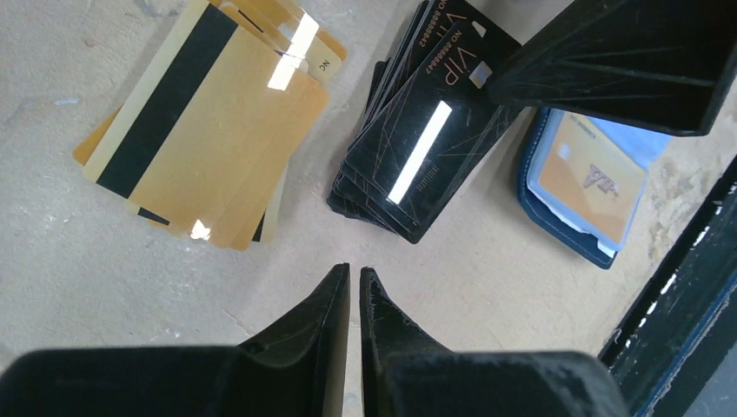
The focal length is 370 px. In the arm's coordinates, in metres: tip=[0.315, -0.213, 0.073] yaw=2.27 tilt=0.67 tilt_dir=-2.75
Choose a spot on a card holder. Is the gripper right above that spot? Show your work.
Card holder: at (581, 242)
Spot straight below the gripper: (332, 232)
Gap right in the picture ~ 0.155 m
Gap up in the picture ~ -0.013 m
Picture right, in the arm's axes = (cos(yaw), sin(yaw)) = (cos(2.27), sin(2.27)) = (-0.644, 0.765)
Picture up, in the arm's axes = (-sin(yaw), cos(yaw)) = (-0.765, -0.644)
Move = gap right * picture right + gap up * picture up = 0.155 * (-0.644, 0.765) + (-0.013) * (-0.765, -0.644) = (-0.090, 0.127) m
Goal = tip + move = (0.315, -0.213) + (-0.090, 0.127) = (0.225, -0.086) m
Length of the move = sqrt((-0.090)**2 + 0.127**2) = 0.156 m
Lined up (within 0.02 m)? 0.156 >= 0.02, so no
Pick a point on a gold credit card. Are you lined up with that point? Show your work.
Gold credit card: at (592, 177)
Spot straight below the gripper: (332, 232)
Gap right in the picture ~ 0.157 m
Gap up in the picture ~ 0.028 m
Picture right, in the arm's axes = (cos(yaw), sin(yaw)) = (cos(2.27), sin(2.27)) = (-0.644, 0.765)
Picture up, in the arm's axes = (-sin(yaw), cos(yaw)) = (-0.765, -0.644)
Move = gap right * picture right + gap up * picture up = 0.157 * (-0.644, 0.765) + 0.028 * (-0.765, -0.644) = (-0.123, 0.102) m
Goal = tip + move = (0.315, -0.213) + (-0.123, 0.102) = (0.192, -0.111) m
Length of the move = sqrt((-0.123)**2 + 0.102**2) = 0.160 m
Lined up (within 0.02 m)? 0.160 >= 0.02, so no
